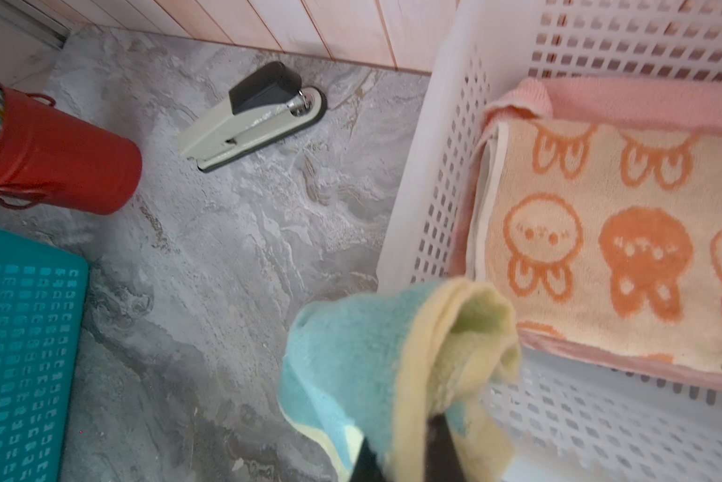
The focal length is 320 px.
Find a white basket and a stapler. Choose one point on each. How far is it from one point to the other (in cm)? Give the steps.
White basket: pixel (673, 17), depth: about 19.1 cm
Stapler: pixel (267, 109), depth: about 29.7 cm
Gap across the image: about 29.3 cm
Depth gap = 29.7 - 19.1 = 10.6 cm
Straight-line distance = sqrt(gap across the image^2 + depth gap^2) = sqrt(29.3^2 + 10.6^2) = 31.2 cm
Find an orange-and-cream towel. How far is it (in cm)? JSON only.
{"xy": [676, 256], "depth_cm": 18.9}
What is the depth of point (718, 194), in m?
0.19
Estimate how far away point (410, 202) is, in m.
0.18
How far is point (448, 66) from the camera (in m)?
0.19
